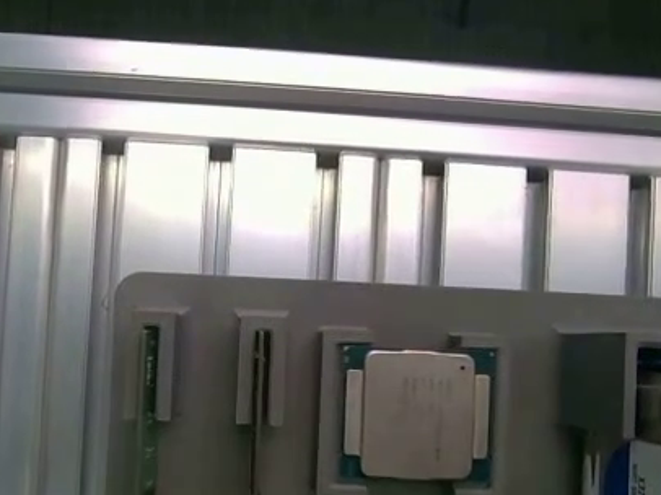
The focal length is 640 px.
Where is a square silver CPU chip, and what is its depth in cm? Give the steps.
Position in the image: (417, 420)
Edge pixels: (416, 479), (419, 352)
Span in the image = √((419 − 416)² + (479 − 352)²) = 127 px
True span ≈ 4.3 cm
Depth = focal length × true span ÷ span in the image = 640 × 4.3 ÷ 127 = 21.7 cm
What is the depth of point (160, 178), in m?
0.237
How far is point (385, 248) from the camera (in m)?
0.238
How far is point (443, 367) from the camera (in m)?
0.216
